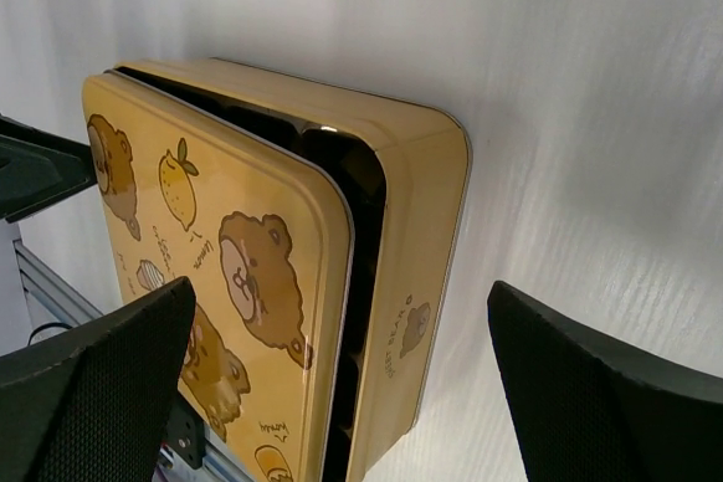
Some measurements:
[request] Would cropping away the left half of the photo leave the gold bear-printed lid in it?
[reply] no
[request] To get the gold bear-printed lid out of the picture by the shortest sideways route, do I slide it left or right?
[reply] left
